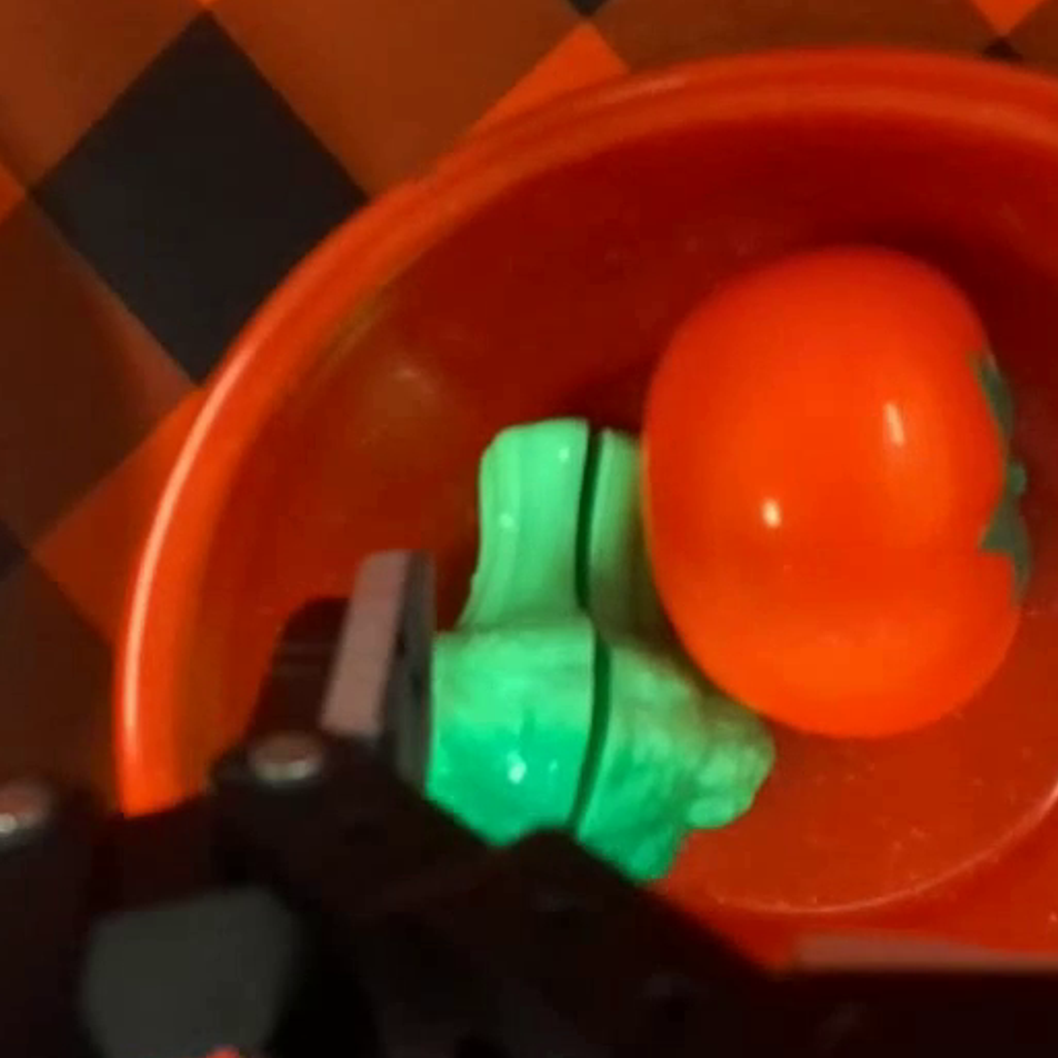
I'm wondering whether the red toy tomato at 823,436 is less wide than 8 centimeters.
Yes

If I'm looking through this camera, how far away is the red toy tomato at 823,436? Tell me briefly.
It's about 17 centimeters away.

